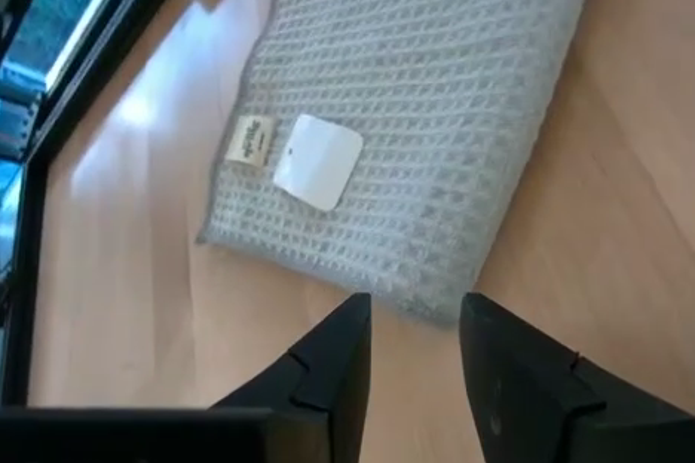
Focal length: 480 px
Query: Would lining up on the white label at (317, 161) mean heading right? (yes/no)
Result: no
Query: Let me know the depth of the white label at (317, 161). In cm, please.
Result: I'd estimate 22.0 cm.
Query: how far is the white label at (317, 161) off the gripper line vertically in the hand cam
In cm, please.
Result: About 1.3 cm up.
